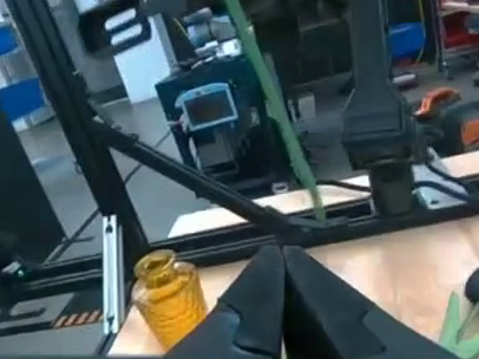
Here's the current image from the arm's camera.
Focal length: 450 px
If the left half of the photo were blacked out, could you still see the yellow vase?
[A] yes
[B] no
[B] no
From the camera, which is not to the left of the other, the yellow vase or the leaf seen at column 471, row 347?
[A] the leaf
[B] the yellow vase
[A] the leaf
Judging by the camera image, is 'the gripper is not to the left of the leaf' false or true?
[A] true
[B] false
[B] false
